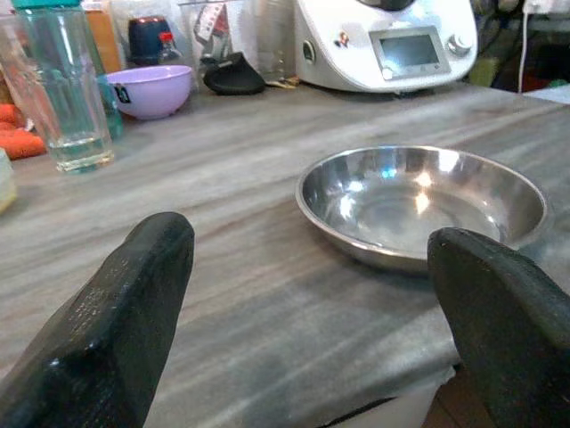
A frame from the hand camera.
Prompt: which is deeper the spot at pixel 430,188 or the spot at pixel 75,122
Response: spot at pixel 75,122

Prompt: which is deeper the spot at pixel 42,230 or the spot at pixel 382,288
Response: spot at pixel 42,230

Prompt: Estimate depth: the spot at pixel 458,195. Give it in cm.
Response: 26.5

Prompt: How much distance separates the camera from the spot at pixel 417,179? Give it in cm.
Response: 28.2

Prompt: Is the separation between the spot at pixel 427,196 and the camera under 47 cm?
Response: yes

